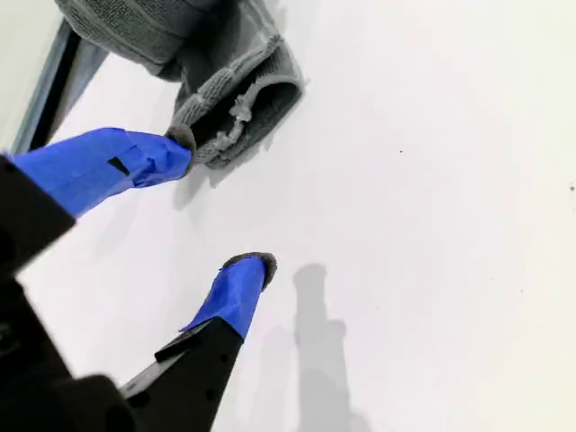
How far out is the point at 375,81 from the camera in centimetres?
18.2

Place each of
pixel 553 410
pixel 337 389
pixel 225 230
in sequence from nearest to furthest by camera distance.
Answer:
pixel 553 410 < pixel 337 389 < pixel 225 230

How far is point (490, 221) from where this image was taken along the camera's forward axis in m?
0.130

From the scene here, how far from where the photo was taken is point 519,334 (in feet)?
0.380

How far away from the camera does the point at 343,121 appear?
0.187 meters

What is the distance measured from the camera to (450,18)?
16.6cm

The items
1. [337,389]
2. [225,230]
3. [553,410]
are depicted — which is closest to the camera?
[553,410]

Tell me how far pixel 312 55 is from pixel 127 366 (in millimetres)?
204

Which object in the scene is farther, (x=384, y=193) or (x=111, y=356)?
(x=111, y=356)

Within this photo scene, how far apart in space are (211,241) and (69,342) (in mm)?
161

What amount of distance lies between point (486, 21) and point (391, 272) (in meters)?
0.101

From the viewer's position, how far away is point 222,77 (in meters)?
0.195

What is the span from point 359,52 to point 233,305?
0.142 meters

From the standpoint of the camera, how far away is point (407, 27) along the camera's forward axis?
0.180 m

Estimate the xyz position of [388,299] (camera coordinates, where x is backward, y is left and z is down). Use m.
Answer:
(-0.145, -0.035, 0.030)

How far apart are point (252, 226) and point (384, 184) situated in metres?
0.074

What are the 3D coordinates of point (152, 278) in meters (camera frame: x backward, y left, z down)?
(-0.251, 0.086, 0.039)

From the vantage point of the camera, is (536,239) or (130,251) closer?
(536,239)

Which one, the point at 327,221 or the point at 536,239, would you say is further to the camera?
the point at 327,221

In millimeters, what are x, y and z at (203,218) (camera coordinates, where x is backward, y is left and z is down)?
(-237, 51, 2)

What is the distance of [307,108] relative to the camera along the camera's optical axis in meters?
0.207

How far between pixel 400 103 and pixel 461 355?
9.9cm

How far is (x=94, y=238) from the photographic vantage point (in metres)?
0.331
